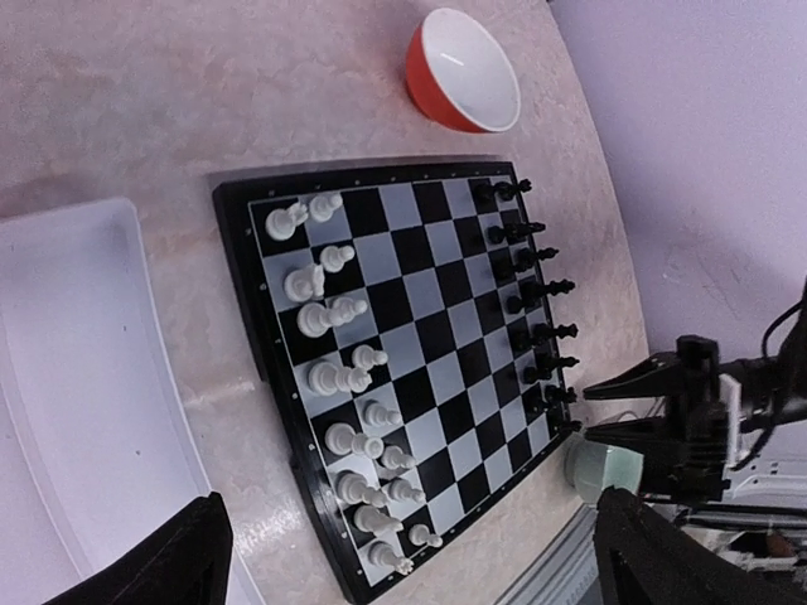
- distance left right from fingers to the white rectangular partitioned tray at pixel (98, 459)? Report lengths in centimeters. Reply in plain English.
- Around 16 cm left.
- Hey, is the black-and-white checkered chessboard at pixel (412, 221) within 50 cm of your fingertips right now?
- yep
